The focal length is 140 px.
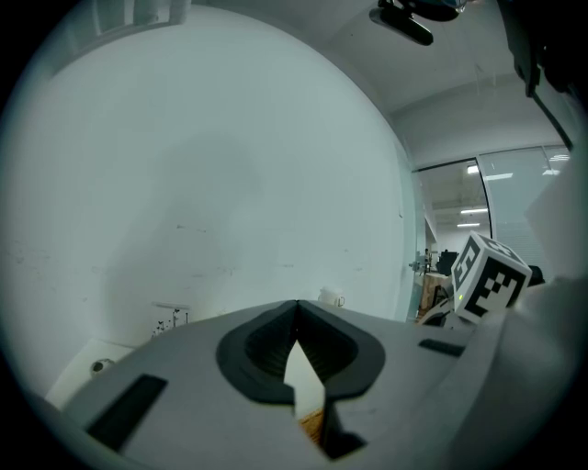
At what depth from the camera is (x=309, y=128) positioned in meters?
0.46

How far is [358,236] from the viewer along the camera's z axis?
588 millimetres

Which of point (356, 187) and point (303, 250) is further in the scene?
point (356, 187)

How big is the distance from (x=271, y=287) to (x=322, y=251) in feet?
0.69

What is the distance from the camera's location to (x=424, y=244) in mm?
1258

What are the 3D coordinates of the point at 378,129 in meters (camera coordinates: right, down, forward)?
(0.706, -0.875, 0.890)

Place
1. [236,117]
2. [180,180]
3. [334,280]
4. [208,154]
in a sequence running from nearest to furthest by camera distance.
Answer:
[180,180] < [208,154] < [236,117] < [334,280]

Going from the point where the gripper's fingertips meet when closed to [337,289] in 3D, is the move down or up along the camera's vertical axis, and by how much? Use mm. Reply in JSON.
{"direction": "down", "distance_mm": 89}

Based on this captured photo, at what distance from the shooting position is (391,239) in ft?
2.67

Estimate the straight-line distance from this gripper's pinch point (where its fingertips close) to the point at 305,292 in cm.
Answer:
33.6

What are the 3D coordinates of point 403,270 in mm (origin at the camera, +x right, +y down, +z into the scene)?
(917, 305, 968)

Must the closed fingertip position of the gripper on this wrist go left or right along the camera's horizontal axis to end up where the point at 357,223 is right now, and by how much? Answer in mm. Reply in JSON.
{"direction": "right", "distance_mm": 275}

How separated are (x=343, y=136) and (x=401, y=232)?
86.5cm

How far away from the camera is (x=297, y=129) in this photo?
16.97 inches

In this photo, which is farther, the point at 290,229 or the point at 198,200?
the point at 290,229

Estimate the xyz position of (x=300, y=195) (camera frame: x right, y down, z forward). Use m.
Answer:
(0.020, -0.124, 0.427)

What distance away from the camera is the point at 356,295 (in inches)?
22.36

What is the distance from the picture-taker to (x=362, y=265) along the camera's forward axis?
597 millimetres

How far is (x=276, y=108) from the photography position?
1.263 feet

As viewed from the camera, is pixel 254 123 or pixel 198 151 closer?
pixel 198 151

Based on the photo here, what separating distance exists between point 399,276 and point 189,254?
4.138 feet

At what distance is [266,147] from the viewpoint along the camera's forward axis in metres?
0.37

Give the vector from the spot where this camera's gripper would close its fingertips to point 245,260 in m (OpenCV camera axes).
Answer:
(-0.128, 0.011, 0.218)

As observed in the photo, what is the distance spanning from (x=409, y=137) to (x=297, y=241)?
2382 mm

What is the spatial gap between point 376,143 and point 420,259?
1.28 meters

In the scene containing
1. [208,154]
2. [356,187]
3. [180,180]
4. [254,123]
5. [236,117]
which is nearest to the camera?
[180,180]

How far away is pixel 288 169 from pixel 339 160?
28.4 centimetres
